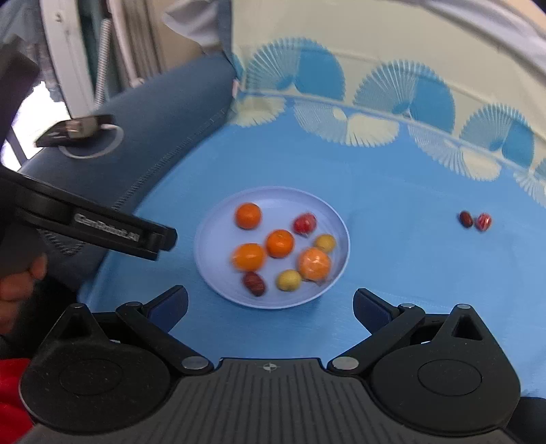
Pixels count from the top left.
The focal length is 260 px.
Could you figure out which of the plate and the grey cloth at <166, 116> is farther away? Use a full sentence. Given the plate and the grey cloth at <166, 116>, the farther one from the lens is the grey cloth.
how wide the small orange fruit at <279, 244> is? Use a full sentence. In reality, the small orange fruit at <279, 244> is 3.5 cm wide.
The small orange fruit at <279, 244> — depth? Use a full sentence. From the viewpoint of this photo, the small orange fruit at <279, 244> is 31.9 cm away.
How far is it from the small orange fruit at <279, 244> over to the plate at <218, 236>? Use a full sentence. The direct distance between the small orange fruit at <279, 244> and the plate at <218, 236> works out to 9.1 cm.
